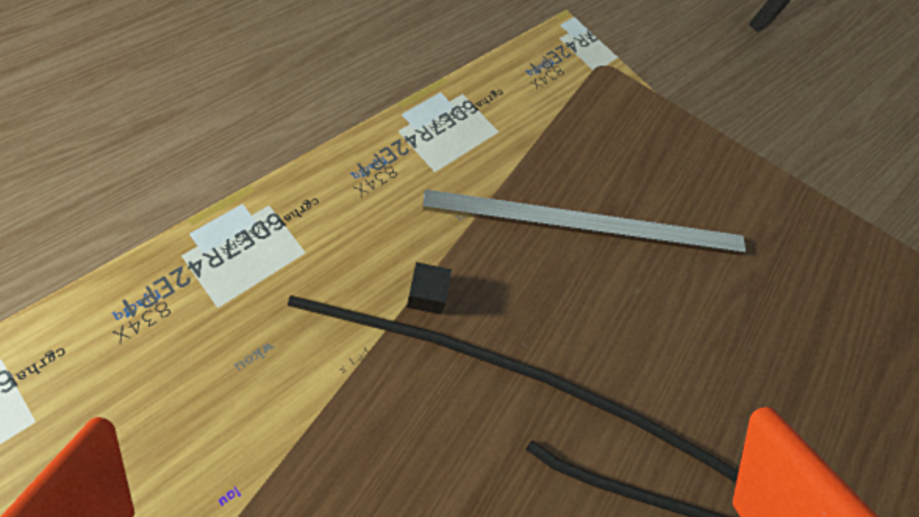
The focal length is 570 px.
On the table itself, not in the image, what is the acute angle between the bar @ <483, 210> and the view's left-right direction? roughly 4°
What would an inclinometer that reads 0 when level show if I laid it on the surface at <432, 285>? roughly 0°
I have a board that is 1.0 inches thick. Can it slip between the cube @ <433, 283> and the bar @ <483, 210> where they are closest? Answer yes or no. yes
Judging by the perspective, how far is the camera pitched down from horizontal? roughly 64°
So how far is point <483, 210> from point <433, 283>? roughly 2.6 inches
